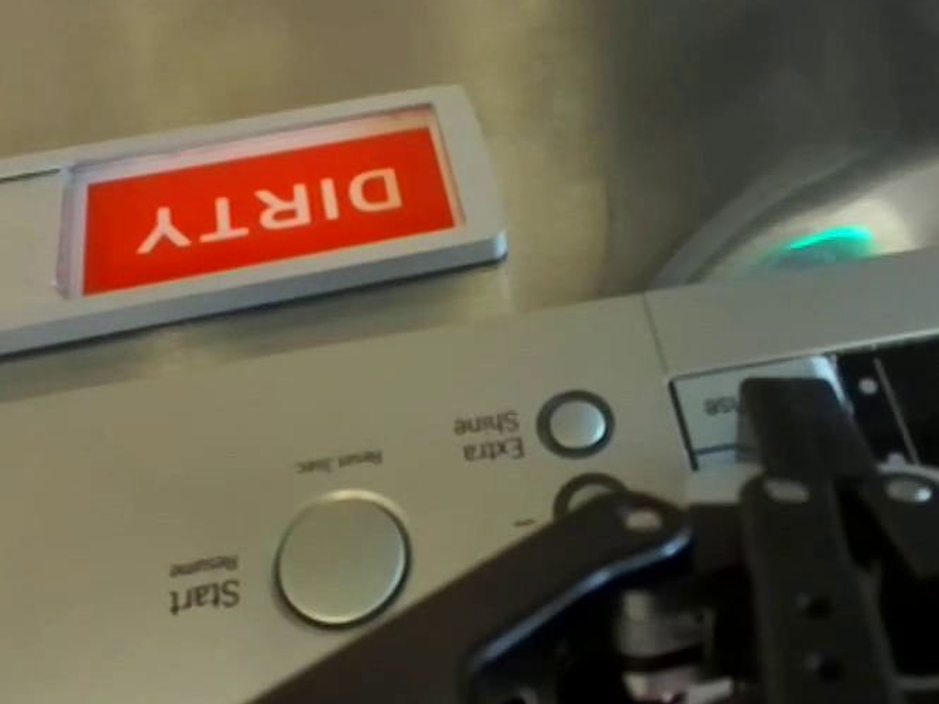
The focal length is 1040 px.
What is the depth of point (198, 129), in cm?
23.4
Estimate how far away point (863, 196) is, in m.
0.24
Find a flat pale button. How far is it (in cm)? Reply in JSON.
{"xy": [708, 428], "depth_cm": 18.1}
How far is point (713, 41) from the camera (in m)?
0.28
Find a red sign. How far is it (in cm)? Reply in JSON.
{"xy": [268, 201], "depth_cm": 22.1}
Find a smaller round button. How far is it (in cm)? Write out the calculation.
Location: (576, 423)
Opposite edges: (537, 423), (613, 423)
Size in the image = 613 - 537 = 76 px
True size ≈ 1.3 cm
Depth = focal length × true size / size in the image = 1040 × 1.3 / 76 = 17.8 cm
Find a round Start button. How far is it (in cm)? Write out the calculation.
Location: (345, 559)
Opposite edges: (274, 560), (411, 560)
Size in the image = 411 - 274 = 137 px
True size ≈ 2.2 cm
Depth = focal length × true size / size in the image = 1040 × 2.2 / 137 = 16.7 cm
